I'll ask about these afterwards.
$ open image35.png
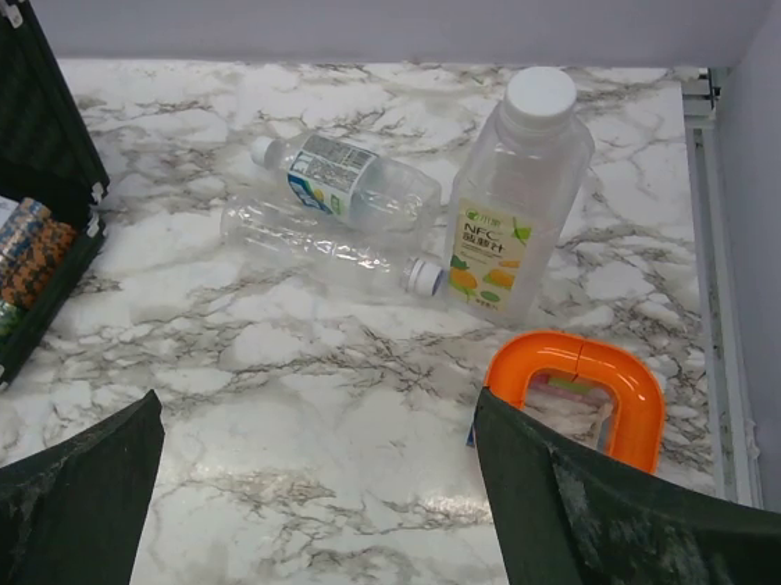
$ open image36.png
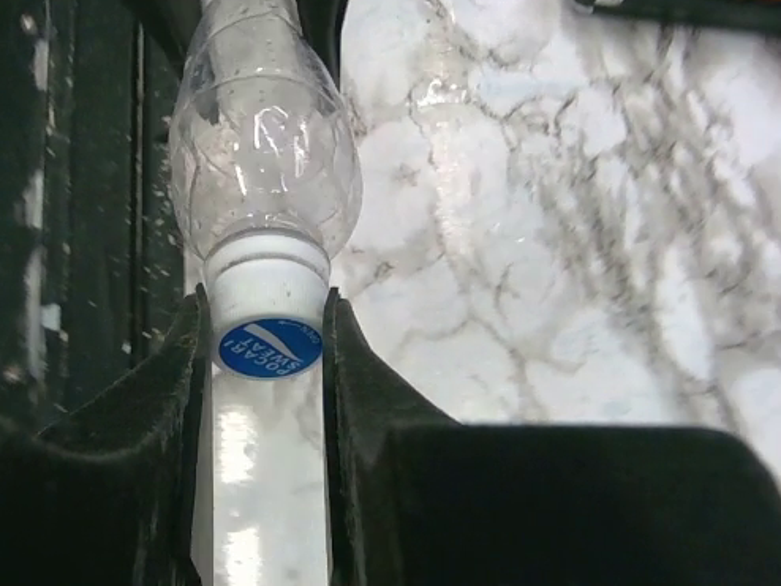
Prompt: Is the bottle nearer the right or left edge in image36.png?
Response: left

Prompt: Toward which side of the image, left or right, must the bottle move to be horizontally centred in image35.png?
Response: left

